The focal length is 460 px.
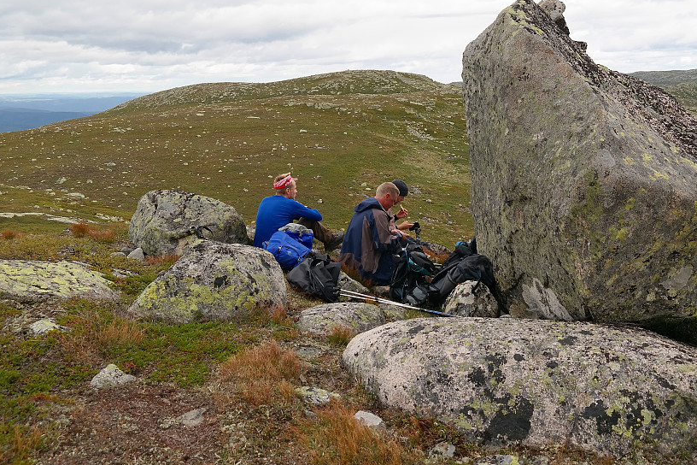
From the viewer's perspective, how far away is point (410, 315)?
11.5 m

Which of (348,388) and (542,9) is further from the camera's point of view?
(542,9)

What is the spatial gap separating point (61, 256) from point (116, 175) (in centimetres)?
3121

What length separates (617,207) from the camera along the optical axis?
24.0 ft

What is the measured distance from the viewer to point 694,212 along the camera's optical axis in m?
7.29

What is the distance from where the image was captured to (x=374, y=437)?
19.8 ft

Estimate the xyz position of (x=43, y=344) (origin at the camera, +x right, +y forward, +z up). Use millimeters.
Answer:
(-4883, 7740, -1778)

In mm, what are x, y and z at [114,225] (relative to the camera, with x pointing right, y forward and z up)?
(-10493, 21246, 354)

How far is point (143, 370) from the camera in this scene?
25.1ft

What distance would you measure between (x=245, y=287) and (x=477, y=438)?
5.66m

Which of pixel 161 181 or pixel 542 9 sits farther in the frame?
pixel 161 181

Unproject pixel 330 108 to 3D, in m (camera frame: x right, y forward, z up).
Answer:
(-2.71, 72.28, 19.42)

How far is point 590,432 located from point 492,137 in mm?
7016

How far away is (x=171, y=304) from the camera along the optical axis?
9.49 metres

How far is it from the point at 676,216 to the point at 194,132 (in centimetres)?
5815

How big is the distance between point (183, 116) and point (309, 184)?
39850 millimetres

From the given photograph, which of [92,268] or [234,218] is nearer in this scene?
[92,268]

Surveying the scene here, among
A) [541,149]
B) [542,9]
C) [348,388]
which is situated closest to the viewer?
[348,388]

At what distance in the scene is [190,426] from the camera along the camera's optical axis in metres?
6.34

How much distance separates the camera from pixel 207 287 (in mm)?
9815

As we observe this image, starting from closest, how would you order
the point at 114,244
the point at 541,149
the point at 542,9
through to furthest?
the point at 541,149 → the point at 542,9 → the point at 114,244

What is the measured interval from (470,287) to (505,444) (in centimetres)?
547

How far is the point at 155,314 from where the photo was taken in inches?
368
